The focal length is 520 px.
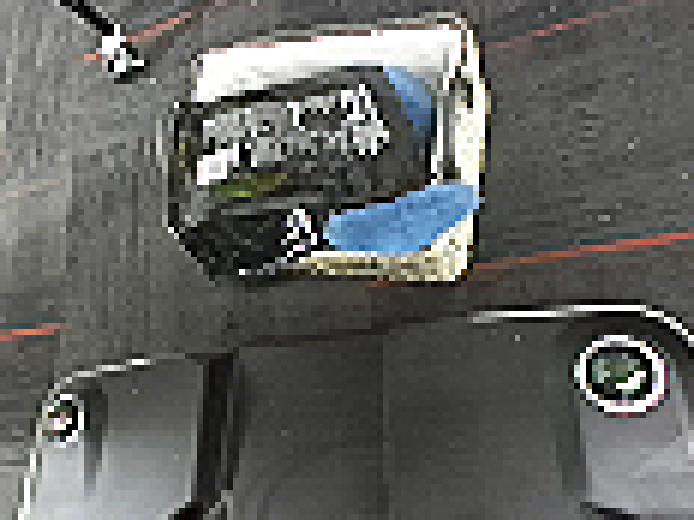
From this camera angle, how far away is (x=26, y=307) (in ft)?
3.31

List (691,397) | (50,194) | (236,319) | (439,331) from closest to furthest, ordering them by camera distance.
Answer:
1. (691,397)
2. (439,331)
3. (236,319)
4. (50,194)

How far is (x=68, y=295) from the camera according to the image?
974mm

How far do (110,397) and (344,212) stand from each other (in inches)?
12.72

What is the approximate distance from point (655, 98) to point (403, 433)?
553mm

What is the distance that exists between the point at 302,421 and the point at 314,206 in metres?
0.21

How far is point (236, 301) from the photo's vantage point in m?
0.84

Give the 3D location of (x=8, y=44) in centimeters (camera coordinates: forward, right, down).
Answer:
(127.1, -85.6, -54.6)

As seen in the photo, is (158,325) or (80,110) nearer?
(158,325)

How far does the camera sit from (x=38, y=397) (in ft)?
3.08

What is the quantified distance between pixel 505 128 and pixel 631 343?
0.45 metres

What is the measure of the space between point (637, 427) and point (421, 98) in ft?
1.53

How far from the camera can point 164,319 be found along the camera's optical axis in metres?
0.88

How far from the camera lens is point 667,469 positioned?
0.35 m

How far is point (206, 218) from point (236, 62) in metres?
0.34

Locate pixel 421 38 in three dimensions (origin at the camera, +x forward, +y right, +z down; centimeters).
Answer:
(64.2, 8.9, -26.5)

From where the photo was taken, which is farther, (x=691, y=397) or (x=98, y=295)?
(x=98, y=295)

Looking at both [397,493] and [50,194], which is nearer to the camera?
[397,493]

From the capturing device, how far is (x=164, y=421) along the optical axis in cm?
51.3

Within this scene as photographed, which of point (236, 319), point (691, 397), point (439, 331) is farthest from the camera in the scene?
point (236, 319)

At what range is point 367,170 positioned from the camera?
555 mm

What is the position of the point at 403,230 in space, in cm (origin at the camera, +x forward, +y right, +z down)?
(53.3, 5.6, -3.0)

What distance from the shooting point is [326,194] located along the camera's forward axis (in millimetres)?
533
